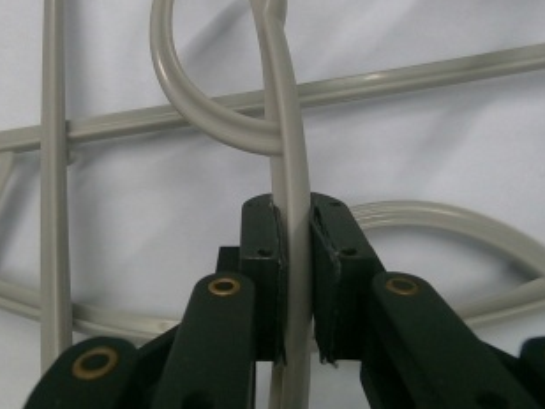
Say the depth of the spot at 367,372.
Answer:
Approximately 0.07 m
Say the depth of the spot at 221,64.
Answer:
Approximately 0.18 m
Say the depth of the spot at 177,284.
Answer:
Approximately 0.14 m
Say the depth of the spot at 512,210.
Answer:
Approximately 0.15 m
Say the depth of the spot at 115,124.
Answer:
Approximately 0.15 m
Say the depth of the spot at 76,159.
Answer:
Approximately 0.16 m
